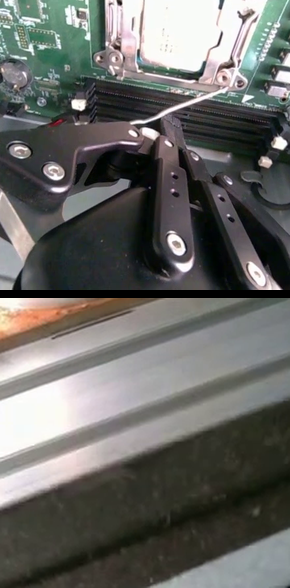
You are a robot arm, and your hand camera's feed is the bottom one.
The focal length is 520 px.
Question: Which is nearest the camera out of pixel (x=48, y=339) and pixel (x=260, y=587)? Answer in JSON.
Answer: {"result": "pixel (x=260, y=587)"}

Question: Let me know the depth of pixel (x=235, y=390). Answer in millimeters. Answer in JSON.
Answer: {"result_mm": 259}

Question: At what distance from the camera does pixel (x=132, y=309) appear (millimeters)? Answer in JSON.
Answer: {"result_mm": 281}

